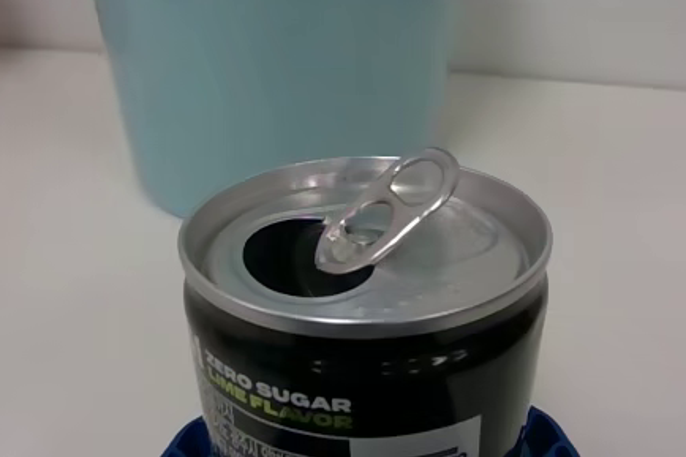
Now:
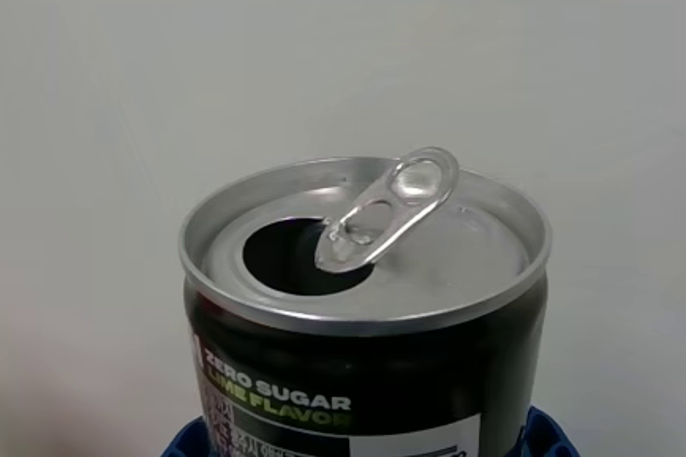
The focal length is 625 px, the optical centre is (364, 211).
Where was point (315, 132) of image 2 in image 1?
out of view
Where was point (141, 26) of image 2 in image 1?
out of view
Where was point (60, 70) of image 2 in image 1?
out of view
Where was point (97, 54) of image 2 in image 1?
out of view
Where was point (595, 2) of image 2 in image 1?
out of view
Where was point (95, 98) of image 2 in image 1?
out of view
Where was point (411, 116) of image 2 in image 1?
out of view
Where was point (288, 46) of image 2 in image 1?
out of view
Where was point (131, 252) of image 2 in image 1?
out of view
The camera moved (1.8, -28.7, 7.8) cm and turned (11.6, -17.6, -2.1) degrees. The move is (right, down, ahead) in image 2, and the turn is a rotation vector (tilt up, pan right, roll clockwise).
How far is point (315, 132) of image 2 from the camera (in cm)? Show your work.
In image 1: out of view, so can't triangulate
Estimated depth ≈ 23.9 cm
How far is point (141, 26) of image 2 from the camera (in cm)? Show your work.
In image 1: out of view, so can't triangulate
Estimated depth ≈ 24.9 cm
